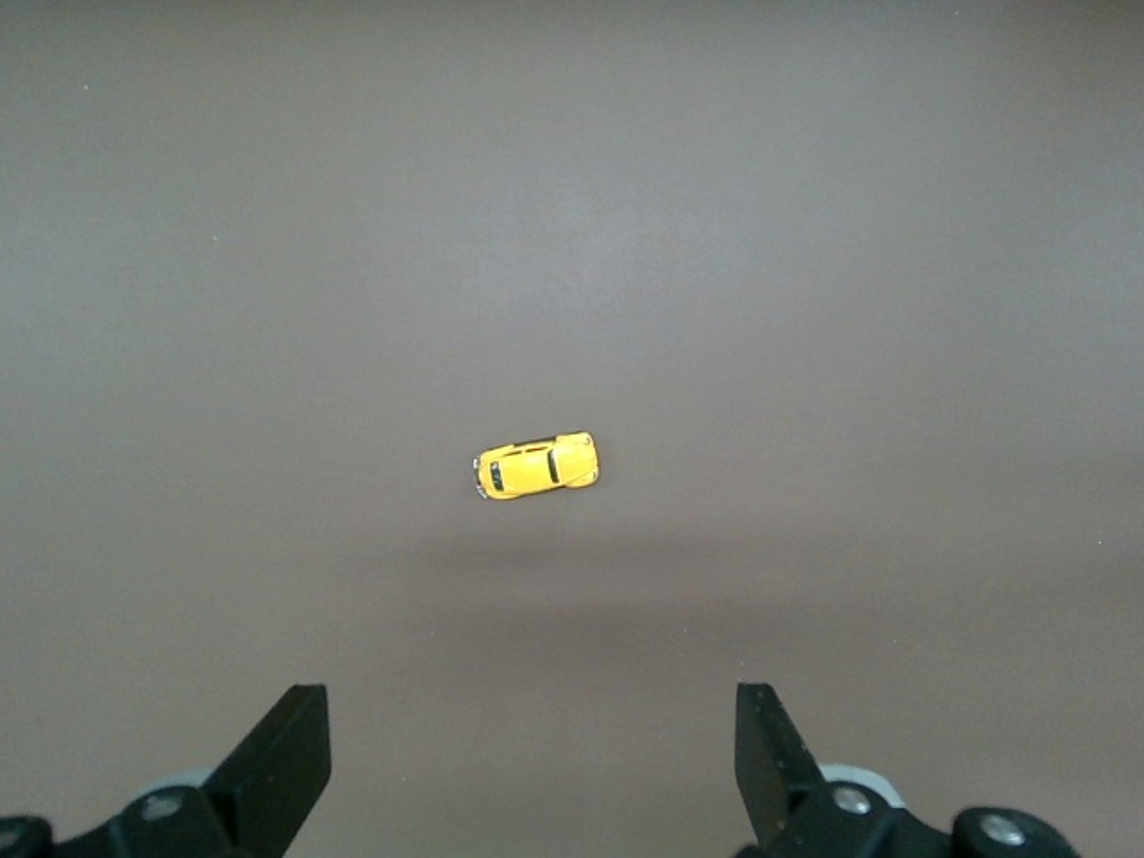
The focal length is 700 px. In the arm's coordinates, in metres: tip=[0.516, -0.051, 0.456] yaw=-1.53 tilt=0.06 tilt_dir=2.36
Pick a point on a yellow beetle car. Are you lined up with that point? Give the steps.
Yellow beetle car: at (522, 469)
Going straight down, the gripper lands at: (590, 439)
Gap right in the image ≈ -0.058 m
Gap up in the image ≈ -0.022 m
Image right, in the arm's axes = (cos(yaw), sin(yaw)) = (cos(-1.53), sin(-1.53)) = (0.041, -0.999)
Image up, in the arm's axes = (-sin(yaw), cos(yaw)) = (0.999, 0.041)
Move = gap right * image right + gap up * image up = -0.058 * (0.041, -0.999) + (-0.022) * (0.999, 0.041) = (-0.024, 0.057) m
New position = tip + move = (0.516, -0.051) + (-0.024, 0.057) = (0.492, 0.006) m
Length of the move = sqrt((-0.024)^2 + 0.057^2) = 0.062 m
Lined up (within 0.02 m)? 0.062 >= 0.02, so no
